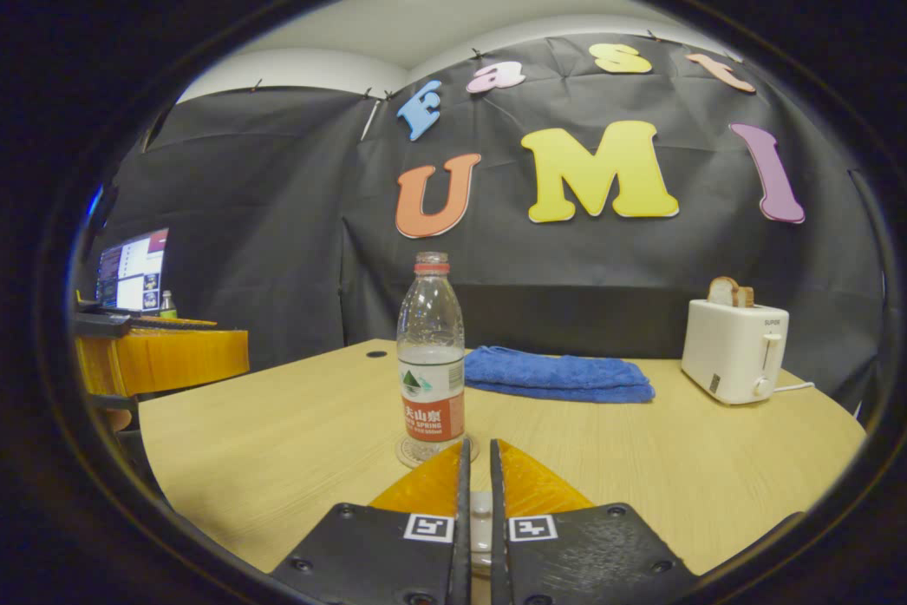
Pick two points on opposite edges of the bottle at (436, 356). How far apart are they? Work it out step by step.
Real size ≈ 5.8 cm
Endpoints: (398, 356), (463, 356)
Size in the image = 463 - 398 = 65 px
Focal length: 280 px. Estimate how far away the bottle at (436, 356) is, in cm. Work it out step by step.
Depth = focal length × real size / size in the image = 280 × 5.8 / 65 = 25.0 cm
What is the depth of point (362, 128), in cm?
90.6
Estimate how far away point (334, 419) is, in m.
0.33
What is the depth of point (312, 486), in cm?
17.9
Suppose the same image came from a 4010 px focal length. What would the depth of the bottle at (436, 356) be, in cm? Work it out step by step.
Depth = focal length × real size / size in the image = 4010 × 5.8 / 65 = 357.8 cm
